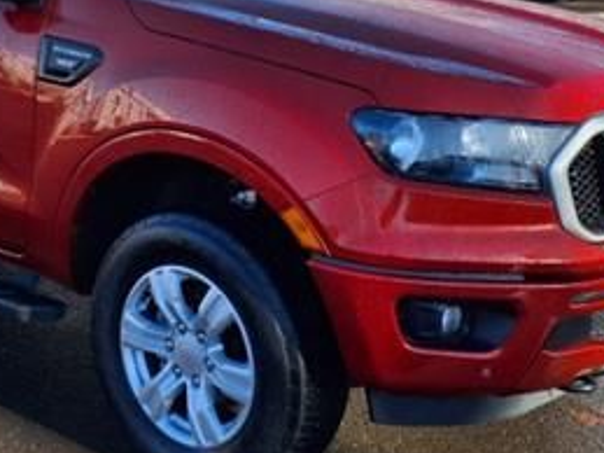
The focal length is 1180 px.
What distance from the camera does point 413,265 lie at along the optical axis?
9.59 feet

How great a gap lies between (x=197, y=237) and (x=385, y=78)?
27.4 inches

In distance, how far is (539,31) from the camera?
350 centimetres

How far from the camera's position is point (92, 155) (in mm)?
3367

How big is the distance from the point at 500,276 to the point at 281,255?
1.96ft

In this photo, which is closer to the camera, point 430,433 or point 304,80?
point 304,80

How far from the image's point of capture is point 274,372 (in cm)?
316

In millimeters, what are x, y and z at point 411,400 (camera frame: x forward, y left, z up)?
(3112, -273, -439)

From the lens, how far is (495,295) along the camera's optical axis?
9.63 ft

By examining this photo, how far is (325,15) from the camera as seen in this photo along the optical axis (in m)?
3.35

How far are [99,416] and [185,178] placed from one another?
96 centimetres

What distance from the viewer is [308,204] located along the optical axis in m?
2.99

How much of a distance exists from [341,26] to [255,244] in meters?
0.64

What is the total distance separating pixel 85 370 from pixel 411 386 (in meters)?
1.60

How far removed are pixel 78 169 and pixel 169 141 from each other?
0.37 metres

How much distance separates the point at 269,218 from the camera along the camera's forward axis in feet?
10.6

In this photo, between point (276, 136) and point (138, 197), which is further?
point (138, 197)

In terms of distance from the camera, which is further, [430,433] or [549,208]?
[430,433]

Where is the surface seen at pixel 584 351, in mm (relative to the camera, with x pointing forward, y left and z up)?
(3106, -698, -307)

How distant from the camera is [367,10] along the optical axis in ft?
11.5

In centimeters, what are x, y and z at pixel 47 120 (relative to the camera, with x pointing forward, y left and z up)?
(347, 76, 32)
